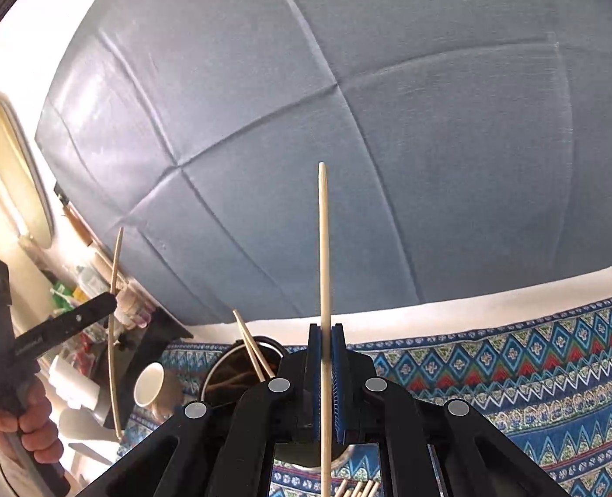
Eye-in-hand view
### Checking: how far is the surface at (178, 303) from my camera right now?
556 millimetres

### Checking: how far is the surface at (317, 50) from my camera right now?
179 millimetres

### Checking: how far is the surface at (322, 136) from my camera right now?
232 millimetres

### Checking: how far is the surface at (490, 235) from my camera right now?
248 millimetres

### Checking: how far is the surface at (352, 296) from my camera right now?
380 millimetres

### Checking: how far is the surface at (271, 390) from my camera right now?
75 millimetres

